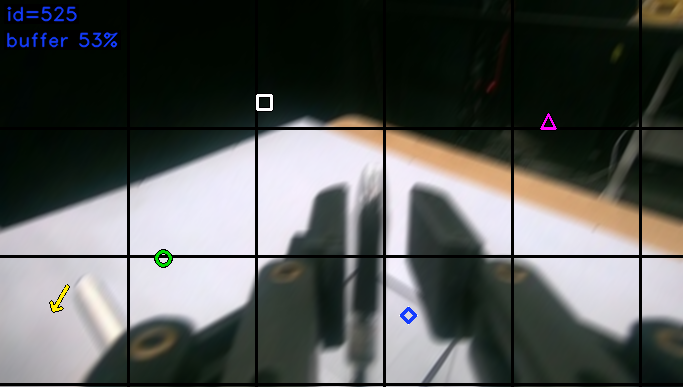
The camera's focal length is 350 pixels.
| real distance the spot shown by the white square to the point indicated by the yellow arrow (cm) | 89 |
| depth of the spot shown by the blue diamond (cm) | 12 |
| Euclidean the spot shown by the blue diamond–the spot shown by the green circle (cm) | 25 |
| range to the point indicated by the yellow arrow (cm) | 25 |
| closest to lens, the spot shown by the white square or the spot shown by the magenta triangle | spot shown by the white square |
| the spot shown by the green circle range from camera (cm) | 29 |
